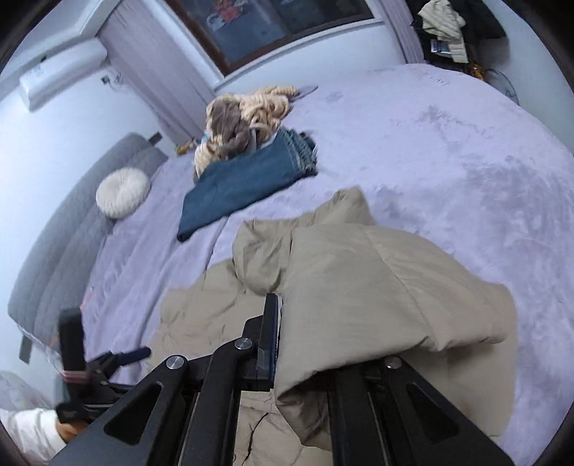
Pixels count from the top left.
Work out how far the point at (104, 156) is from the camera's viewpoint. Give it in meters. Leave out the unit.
1.068
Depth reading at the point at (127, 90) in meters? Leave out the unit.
1.298
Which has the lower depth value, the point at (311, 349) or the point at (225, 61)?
point at (311, 349)
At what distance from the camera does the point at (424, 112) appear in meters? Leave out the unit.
0.444
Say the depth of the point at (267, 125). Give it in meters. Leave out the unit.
0.736
